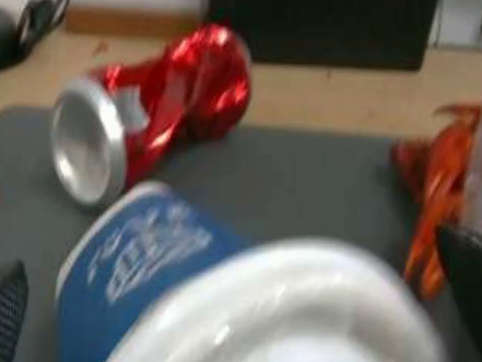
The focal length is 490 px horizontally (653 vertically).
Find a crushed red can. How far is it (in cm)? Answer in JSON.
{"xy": [122, 116], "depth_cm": 26.9}
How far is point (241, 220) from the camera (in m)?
0.283
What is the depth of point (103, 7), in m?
0.565
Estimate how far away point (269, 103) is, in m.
0.430
